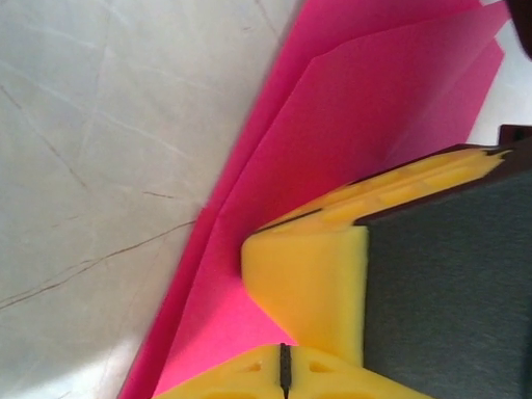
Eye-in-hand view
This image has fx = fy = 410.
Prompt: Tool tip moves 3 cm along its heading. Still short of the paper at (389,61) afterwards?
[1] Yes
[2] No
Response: 1

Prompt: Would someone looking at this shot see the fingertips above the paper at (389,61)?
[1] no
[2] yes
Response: 1

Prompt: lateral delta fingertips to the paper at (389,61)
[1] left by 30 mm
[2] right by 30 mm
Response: 2

